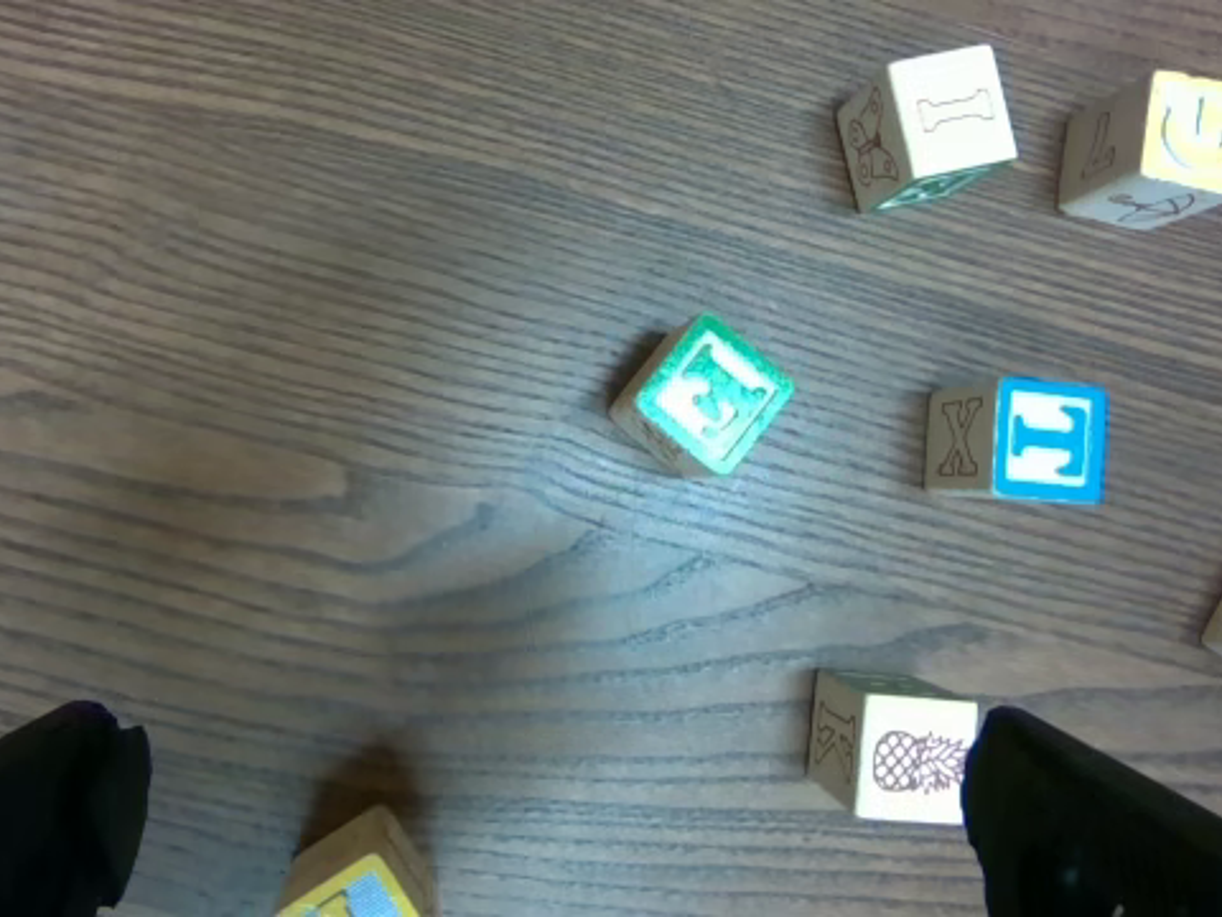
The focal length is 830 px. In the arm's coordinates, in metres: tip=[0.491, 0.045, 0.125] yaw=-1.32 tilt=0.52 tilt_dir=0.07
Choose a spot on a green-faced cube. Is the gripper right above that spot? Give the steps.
Green-faced cube: pixel (709, 393)
Where the gripper would land: (471, 612)
Offset right in the picture ≈ 0.056 m
Offset up in the picture ≈ 0.057 m
Picture right, in the arm's axes = (cos(yaw), sin(yaw)) = (cos(-1.32), sin(-1.32)) = (0.248, -0.969)
Picture up, in the arm's axes = (-sin(yaw), cos(yaw)) = (0.969, 0.248)
Move = offset right × picture right + offset up × picture up = 0.056 × (0.248, -0.969) + 0.057 × (0.969, 0.248) = (0.069, -0.040) m
Goal = tip + move = (0.491, 0.045) + (0.069, -0.040) = (0.560, 0.005) m
Distance to move = √(0.069² + (-0.040)²) = 0.080 m
Lined up (within 0.02 m)? 0.080 ≥ 0.02, so no
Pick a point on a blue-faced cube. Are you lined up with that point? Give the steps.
Blue-faced cube: pixel (1014, 429)
Where the gripper would land: (471, 612)
Offset right in the picture ≈ 0.136 m
Offset up in the picture ≈ 0.050 m
Picture right, in the arm's axes = (cos(yaw), sin(yaw)) = (cos(-1.32), sin(-1.32)) = (0.248, -0.969)
Picture up, in the arm's axes = (-sin(yaw), cos(yaw)) = (0.969, 0.248)
Move = offset right × picture right + offset up × picture up = 0.136 × (0.248, -0.969) + 0.050 × (0.969, 0.248) = (0.082, -0.119) m
Goal = tip + move = (0.491, 0.045) + (0.082, -0.119) = (0.573, -0.074) m
Distance to move = √(0.082² + (-0.119)²) = 0.145 m
Lined up (within 0.02 m)? 0.145 ≥ 0.02, so no
